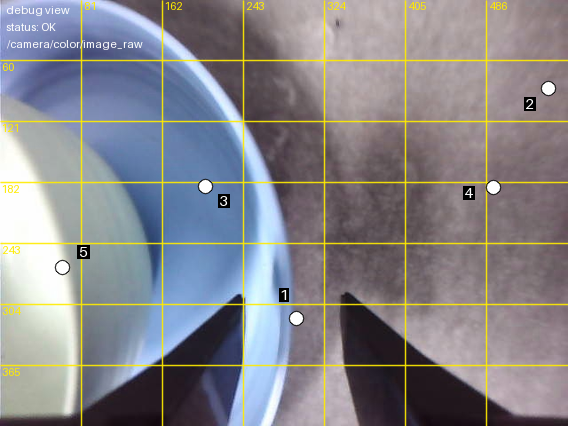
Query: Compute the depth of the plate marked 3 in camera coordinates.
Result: around 0.141 m
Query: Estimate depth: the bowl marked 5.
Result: around 0.098 m
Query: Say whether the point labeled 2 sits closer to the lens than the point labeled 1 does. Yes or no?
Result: yes
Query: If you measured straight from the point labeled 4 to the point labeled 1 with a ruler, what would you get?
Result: around 0.078 m
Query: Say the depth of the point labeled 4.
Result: around 0.118 m
